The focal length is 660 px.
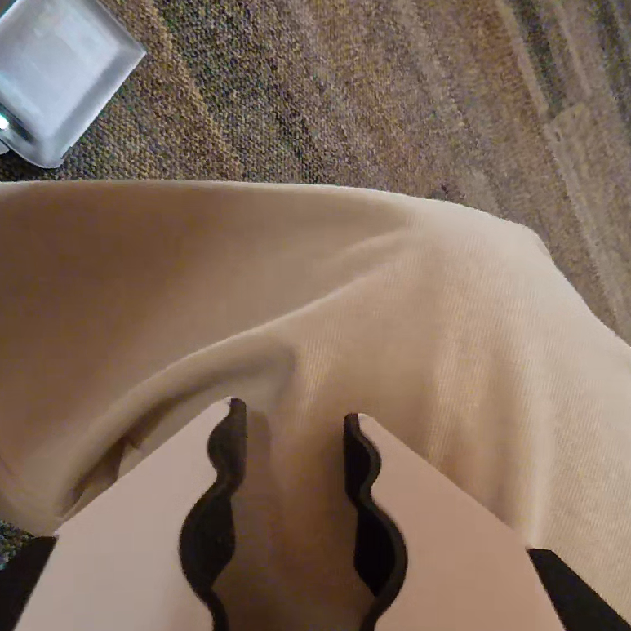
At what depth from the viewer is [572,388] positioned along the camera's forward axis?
168 millimetres

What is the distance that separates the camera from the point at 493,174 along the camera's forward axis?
4.158 ft

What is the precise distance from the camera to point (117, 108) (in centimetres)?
80.3

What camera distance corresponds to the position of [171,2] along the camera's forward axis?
2.943 feet

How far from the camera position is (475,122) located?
1.262 meters

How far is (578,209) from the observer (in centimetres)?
143.9

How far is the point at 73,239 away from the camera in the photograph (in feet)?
0.703

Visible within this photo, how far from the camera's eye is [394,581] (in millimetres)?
87

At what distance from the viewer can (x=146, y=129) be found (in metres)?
0.822
